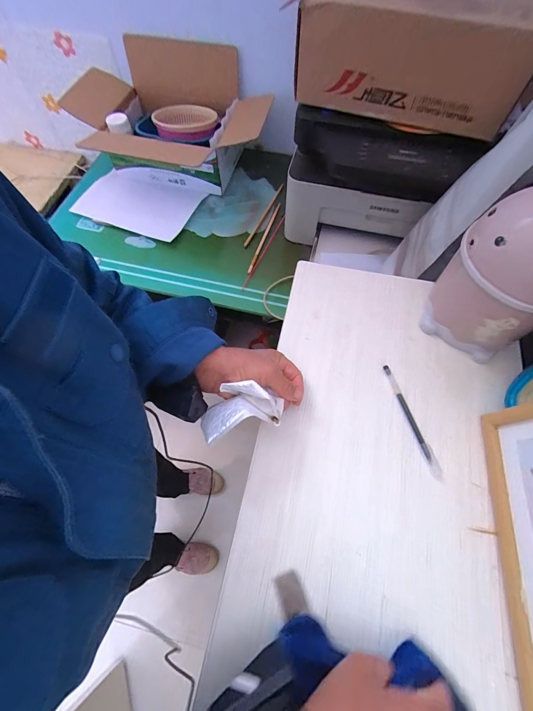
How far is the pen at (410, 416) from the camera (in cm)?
38.3
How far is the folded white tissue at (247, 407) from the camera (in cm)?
34.0
